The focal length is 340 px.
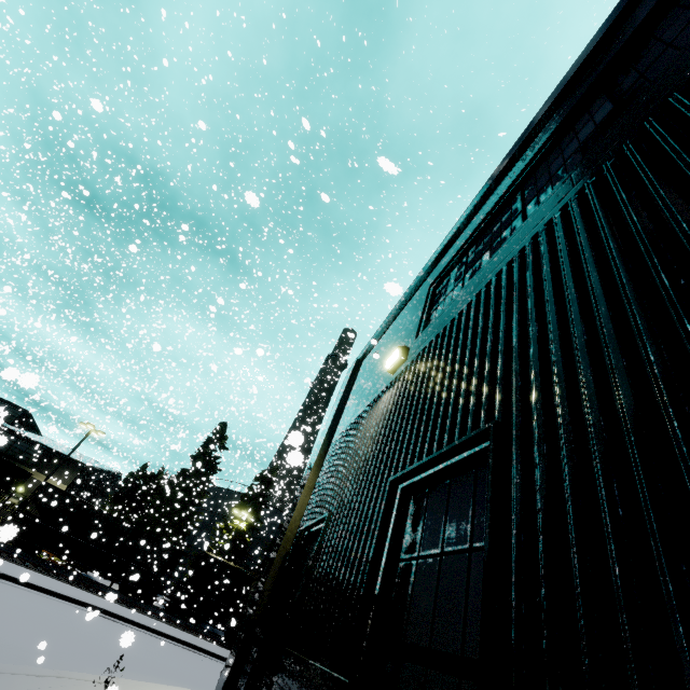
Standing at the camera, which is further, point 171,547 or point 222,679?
point 171,547

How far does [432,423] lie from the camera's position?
3336mm

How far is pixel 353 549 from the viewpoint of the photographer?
11.9 ft

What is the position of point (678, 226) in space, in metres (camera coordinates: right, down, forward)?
(1.71, -0.60, 1.77)

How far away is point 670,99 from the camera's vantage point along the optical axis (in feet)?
7.77

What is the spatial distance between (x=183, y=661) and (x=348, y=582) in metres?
17.8

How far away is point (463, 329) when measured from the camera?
150 inches

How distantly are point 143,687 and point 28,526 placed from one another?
24968 mm

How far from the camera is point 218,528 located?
37406 mm

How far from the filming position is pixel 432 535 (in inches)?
106

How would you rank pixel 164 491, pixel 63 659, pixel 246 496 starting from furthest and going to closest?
pixel 164 491
pixel 246 496
pixel 63 659

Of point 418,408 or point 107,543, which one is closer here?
point 418,408

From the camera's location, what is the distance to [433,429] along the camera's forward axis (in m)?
3.24

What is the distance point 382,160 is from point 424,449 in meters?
2.44

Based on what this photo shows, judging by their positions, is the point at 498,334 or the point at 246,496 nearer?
the point at 498,334

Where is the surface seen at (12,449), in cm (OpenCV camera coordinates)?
(-3187, 997, 3306)

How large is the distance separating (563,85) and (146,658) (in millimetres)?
19316

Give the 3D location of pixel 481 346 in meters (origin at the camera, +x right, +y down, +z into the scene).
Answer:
(1.26, 0.01, 3.18)

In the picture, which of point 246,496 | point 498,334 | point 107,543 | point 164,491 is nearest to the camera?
point 498,334

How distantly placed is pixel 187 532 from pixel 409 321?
44164mm

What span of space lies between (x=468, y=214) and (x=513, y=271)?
2956mm

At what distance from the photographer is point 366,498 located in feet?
13.1

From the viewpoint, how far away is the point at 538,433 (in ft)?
6.44
